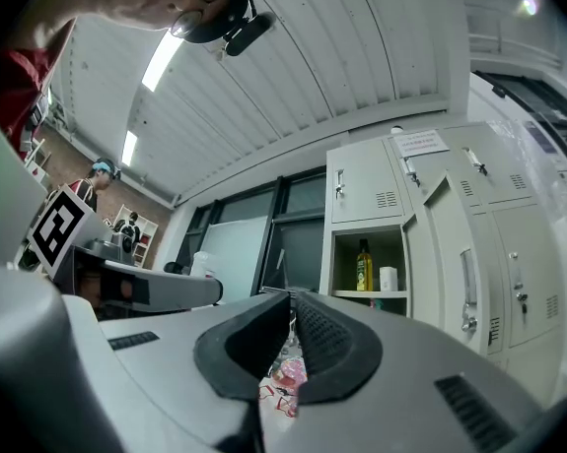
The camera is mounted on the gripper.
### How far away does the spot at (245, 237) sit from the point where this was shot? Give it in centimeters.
205.5 centimeters

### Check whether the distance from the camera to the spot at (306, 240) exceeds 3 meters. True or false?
False

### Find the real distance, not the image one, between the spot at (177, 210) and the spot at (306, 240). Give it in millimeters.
3979 millimeters

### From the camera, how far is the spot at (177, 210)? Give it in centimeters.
377.5 centimeters

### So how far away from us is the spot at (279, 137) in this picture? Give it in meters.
1.826 meters

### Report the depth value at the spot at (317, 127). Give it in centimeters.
154.6 centimeters

